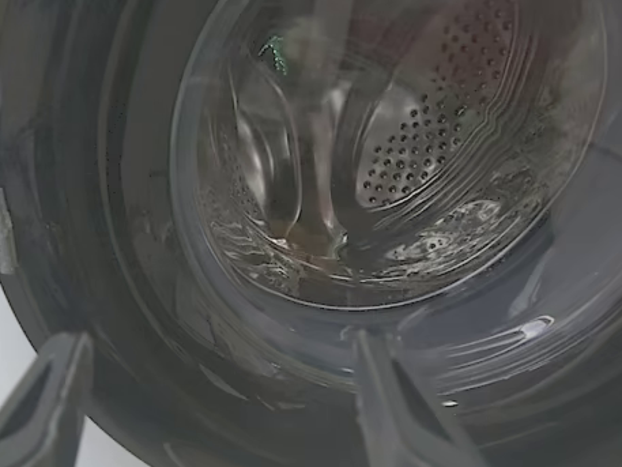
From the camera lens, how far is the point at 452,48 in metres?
0.415

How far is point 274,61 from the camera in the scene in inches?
15.37

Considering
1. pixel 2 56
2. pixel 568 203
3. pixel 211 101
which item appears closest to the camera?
pixel 2 56

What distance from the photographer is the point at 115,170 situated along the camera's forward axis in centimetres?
34.2

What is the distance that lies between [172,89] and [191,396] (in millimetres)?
182

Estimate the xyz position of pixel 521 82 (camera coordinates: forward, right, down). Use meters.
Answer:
(0.433, 0.127, -0.091)

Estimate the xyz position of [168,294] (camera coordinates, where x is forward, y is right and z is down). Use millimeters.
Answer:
(381, -82, 35)

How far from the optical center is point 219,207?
0.410 metres

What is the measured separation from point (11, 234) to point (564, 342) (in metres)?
0.347

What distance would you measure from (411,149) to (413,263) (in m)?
0.082

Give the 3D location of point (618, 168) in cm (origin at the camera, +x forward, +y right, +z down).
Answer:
(43.9, 18.8, -3.9)

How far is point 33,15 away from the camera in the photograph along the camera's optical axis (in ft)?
0.962

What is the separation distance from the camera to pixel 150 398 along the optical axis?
39.1 centimetres

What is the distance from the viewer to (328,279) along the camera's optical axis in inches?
18.38

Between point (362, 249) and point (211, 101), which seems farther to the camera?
point (362, 249)

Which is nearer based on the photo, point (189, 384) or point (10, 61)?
point (10, 61)

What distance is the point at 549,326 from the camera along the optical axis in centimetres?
45.5

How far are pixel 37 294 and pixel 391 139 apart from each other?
236mm

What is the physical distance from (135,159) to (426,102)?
18.7 cm

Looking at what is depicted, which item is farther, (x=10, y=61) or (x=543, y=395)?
(x=543, y=395)

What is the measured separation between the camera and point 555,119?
17.55 inches

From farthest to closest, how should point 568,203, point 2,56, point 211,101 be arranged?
point 568,203
point 211,101
point 2,56

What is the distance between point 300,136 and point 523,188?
0.157m
